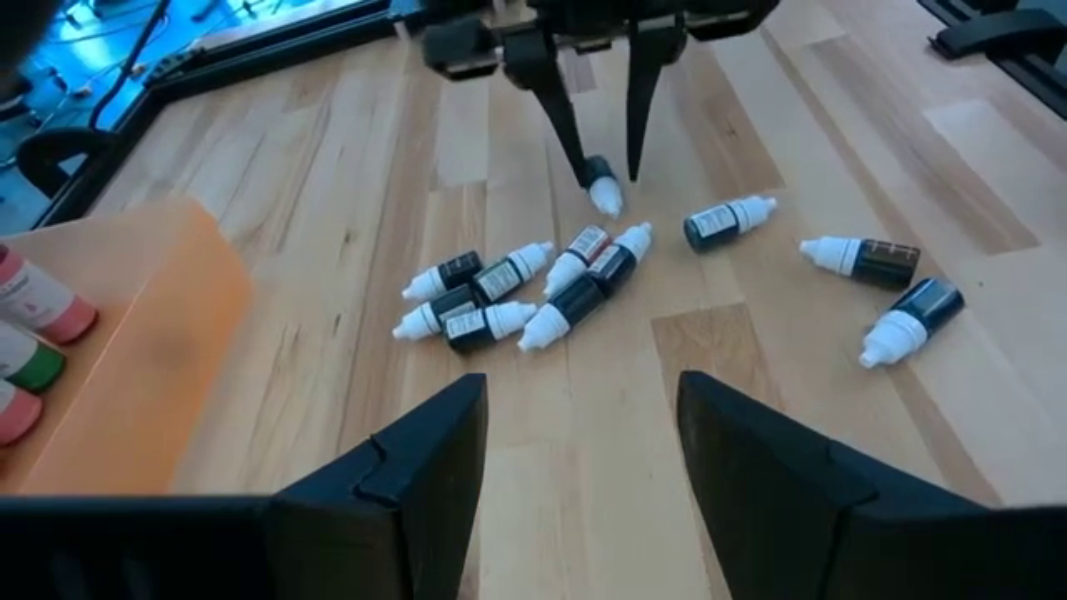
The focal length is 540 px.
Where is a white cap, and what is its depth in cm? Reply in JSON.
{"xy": [897, 334], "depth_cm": 21.7}
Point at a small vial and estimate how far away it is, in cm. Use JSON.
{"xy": [931, 302], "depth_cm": 22.0}
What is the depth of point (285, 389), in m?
0.304
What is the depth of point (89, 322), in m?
0.383
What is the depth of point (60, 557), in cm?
3.5
